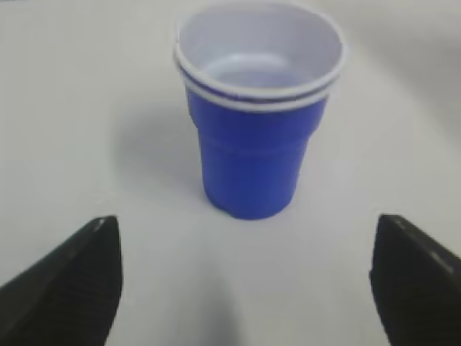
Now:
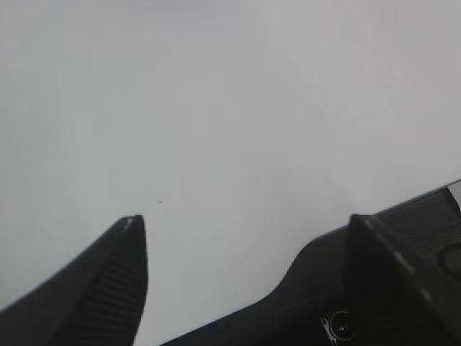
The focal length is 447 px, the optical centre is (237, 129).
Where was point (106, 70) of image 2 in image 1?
out of view
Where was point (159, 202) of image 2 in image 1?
out of view
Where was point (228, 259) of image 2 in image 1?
out of view
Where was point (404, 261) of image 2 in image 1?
on the gripper
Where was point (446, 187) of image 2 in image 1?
out of view
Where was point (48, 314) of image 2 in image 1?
on the gripper
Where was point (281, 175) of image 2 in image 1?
out of view
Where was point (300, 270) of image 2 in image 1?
out of view
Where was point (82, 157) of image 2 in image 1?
out of view
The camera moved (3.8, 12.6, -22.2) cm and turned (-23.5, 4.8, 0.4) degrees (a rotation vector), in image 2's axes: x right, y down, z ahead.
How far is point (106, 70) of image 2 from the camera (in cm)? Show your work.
Match in image 1: out of view, so can't triangulate
Depth ~ 38.2 cm
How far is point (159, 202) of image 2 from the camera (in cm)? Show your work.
Match in image 1: out of view, so can't triangulate
Depth ~ 34.0 cm
